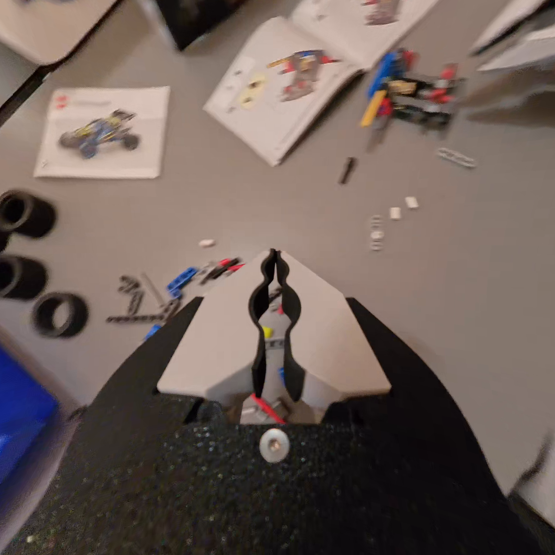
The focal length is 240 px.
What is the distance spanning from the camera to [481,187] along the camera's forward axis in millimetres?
211

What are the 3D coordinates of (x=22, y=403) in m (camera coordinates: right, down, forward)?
(-0.200, 0.099, 0.191)

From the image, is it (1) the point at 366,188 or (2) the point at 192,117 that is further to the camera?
(2) the point at 192,117

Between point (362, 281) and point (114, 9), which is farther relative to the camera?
point (114, 9)

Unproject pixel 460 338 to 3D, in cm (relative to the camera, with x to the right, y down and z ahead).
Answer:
(14.5, 4.8, 19.3)

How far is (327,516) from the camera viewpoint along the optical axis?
0.135 ft

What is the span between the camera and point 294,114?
0.225 meters

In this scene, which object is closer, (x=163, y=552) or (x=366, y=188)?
(x=163, y=552)

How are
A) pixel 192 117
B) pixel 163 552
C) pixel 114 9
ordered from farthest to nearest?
1. pixel 114 9
2. pixel 192 117
3. pixel 163 552

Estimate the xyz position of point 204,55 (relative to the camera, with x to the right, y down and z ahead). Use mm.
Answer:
(-78, -239, 263)

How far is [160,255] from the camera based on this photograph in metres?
0.230

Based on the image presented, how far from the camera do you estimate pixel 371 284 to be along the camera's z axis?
20.7cm

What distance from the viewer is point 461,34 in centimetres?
23.7

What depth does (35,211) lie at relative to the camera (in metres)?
0.228

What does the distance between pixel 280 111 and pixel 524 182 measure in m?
0.221

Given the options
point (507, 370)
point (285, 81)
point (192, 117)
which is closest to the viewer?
point (507, 370)

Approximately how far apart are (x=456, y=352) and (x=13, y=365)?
38.0cm

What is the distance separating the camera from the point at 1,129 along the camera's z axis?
27.2 centimetres

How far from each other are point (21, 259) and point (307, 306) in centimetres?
27.7

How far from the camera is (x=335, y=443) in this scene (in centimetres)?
5.0

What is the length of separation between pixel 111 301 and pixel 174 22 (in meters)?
0.278

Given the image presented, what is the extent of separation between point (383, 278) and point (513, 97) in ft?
0.674

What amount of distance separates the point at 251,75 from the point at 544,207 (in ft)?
0.933
